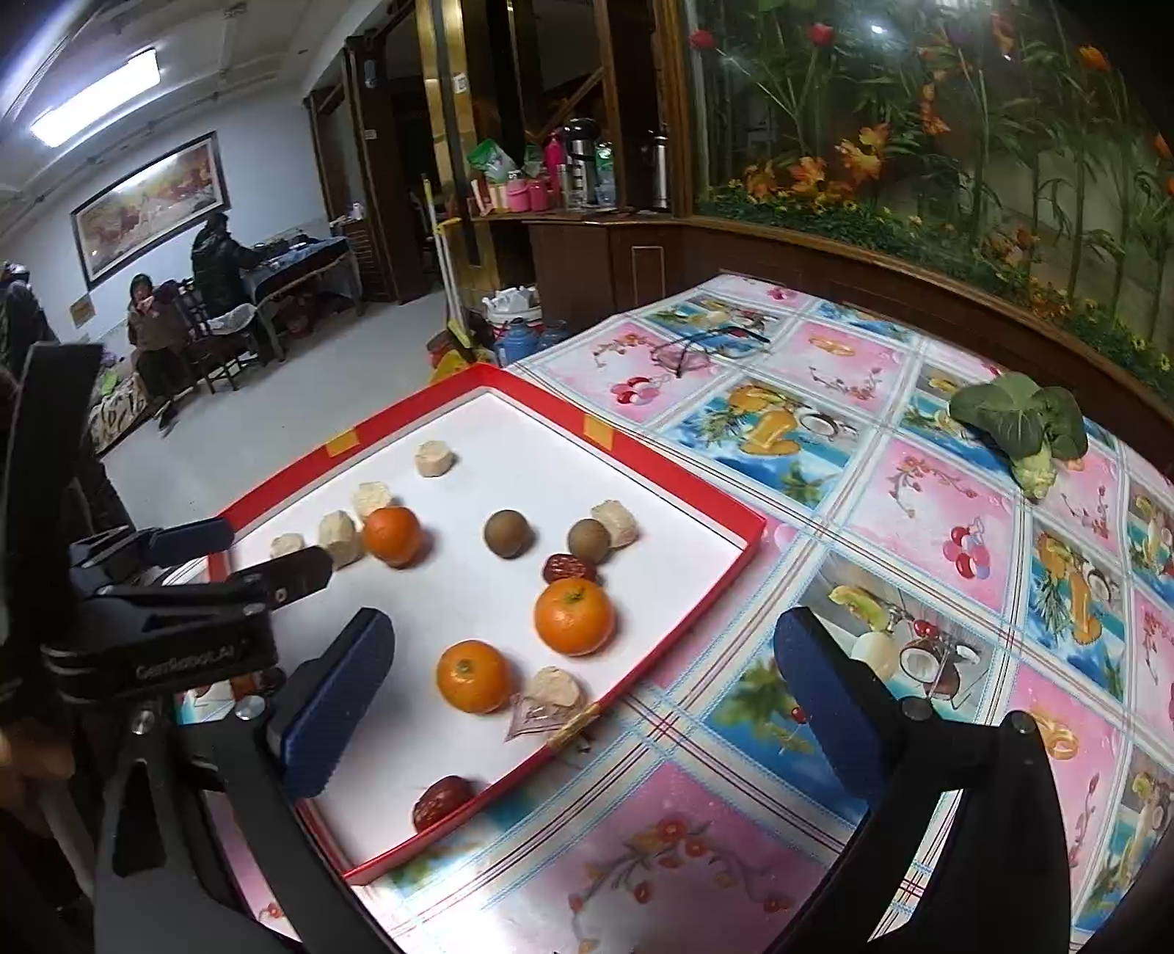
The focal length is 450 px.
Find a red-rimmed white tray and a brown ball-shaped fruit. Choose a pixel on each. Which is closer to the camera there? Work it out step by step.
Red-rimmed white tray: pixel (532, 455), depth ≈ 29.8 cm
Brown ball-shaped fruit: pixel (507, 531), depth ≈ 22.6 cm
Compare the depths: 22.6 < 29.8
Closer: brown ball-shaped fruit
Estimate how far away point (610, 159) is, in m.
1.296
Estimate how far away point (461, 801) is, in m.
0.134
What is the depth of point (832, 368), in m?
0.378
